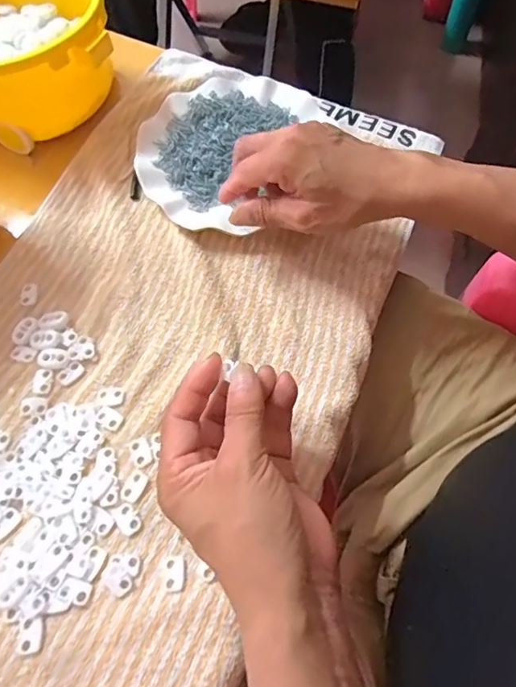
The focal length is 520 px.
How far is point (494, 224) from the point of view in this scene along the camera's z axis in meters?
0.36

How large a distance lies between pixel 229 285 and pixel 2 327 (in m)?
0.18

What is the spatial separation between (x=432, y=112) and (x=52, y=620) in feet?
5.46

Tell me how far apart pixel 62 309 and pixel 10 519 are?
15.1 cm

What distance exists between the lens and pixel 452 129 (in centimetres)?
154.7

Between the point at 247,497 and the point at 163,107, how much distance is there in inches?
14.80

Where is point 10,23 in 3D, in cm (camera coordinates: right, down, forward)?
(-24.6, -32.0, 49.4)

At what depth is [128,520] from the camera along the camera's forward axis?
0.36 meters

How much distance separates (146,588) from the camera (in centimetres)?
34.6

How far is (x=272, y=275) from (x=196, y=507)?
0.20 m

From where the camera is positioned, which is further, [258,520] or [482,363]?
[482,363]

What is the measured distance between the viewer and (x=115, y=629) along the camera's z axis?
33.9 centimetres

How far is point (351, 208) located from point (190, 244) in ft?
0.49

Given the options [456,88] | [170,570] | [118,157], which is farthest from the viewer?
[456,88]

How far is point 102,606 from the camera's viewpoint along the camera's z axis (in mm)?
343

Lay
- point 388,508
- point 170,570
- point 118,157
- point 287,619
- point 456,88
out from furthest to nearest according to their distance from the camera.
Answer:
point 456,88
point 118,157
point 388,508
point 170,570
point 287,619

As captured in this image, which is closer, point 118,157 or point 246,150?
point 246,150

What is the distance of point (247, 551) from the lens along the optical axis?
0.26m

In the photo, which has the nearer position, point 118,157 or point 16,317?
point 16,317

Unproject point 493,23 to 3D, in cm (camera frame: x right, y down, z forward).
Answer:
(64.6, -87.5, 126.3)

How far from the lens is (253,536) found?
0.857 ft

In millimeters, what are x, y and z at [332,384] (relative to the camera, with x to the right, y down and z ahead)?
(56, 28, 390)

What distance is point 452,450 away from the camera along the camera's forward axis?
1.389 ft
